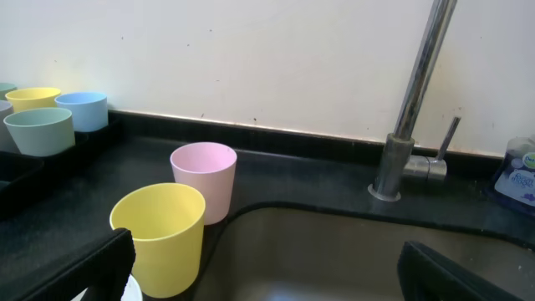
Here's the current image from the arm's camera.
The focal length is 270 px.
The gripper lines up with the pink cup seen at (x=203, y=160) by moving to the left.
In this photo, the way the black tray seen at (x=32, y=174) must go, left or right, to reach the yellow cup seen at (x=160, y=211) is right.
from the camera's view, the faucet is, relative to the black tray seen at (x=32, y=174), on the right.
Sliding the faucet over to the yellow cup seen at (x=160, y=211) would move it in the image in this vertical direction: down.
